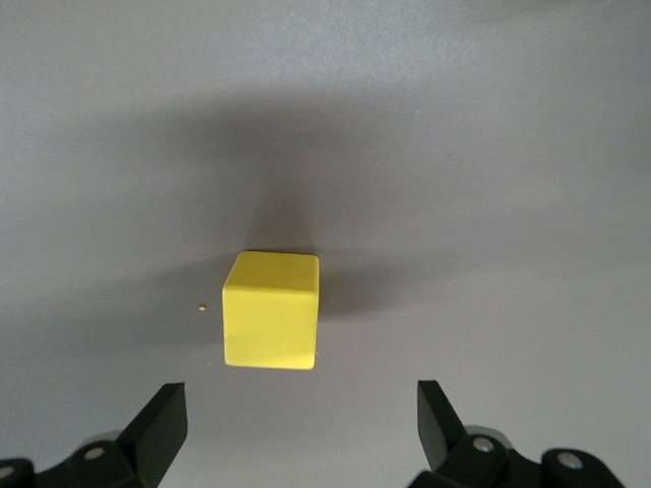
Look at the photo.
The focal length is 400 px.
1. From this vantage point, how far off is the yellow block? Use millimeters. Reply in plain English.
203 millimeters or so.
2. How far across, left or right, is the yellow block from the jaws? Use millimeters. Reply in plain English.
For the yellow block: 19 millimeters to the left.
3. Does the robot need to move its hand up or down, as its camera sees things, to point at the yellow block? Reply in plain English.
Up from the camera's view.
